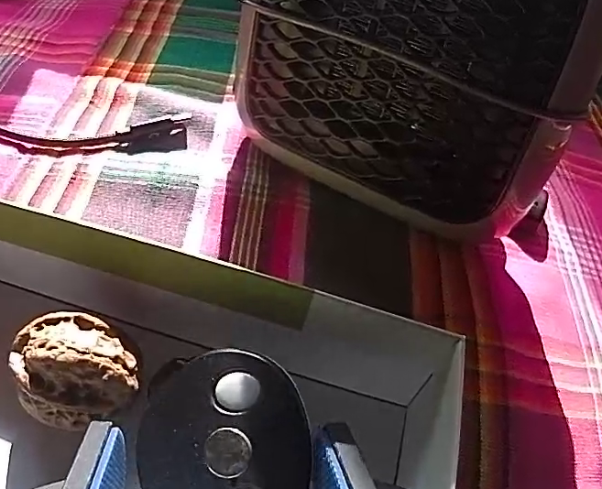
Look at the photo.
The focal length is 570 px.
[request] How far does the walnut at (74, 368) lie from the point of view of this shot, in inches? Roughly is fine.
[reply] 4 inches
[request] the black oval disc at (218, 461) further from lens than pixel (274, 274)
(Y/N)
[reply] N
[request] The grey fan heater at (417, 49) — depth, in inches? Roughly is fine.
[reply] 6 inches
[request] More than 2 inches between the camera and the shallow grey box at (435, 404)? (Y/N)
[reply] Y
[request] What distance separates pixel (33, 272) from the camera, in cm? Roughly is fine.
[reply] 14 centimetres
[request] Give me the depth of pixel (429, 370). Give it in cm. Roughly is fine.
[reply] 14 centimetres
